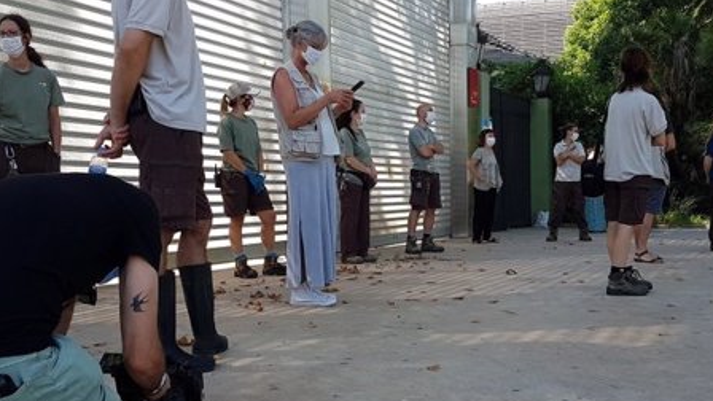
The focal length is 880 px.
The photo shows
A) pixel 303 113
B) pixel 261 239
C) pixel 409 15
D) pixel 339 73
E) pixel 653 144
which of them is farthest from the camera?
pixel 409 15

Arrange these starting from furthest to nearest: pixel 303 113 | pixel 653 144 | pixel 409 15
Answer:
pixel 409 15 → pixel 653 144 → pixel 303 113

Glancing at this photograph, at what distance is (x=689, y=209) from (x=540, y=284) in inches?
512

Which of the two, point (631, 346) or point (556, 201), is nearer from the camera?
point (631, 346)

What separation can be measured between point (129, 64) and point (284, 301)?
9.90 ft

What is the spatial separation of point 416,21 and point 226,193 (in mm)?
6699

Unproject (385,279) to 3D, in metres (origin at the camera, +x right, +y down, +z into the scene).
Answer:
(0.26, 0.70, 7.83)

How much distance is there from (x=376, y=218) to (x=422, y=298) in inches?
222

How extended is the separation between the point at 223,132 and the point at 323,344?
3.70 metres

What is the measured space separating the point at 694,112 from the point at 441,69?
333 inches

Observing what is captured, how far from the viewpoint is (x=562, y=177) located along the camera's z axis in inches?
495

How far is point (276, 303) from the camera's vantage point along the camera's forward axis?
6246 millimetres

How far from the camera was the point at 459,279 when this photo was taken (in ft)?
25.7

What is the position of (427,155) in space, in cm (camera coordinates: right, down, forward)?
(85, -54, 1051)

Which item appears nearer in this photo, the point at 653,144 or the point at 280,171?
the point at 653,144

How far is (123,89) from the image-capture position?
12.1ft

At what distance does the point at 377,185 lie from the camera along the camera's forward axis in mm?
12211

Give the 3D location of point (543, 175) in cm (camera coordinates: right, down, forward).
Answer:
(378, -50, 1766)

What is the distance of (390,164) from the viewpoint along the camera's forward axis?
12.7 m

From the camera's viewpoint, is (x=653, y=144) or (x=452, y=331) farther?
(x=653, y=144)

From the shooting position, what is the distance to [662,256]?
9.54 m

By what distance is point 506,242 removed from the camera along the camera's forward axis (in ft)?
41.6

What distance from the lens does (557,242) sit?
12.3 metres
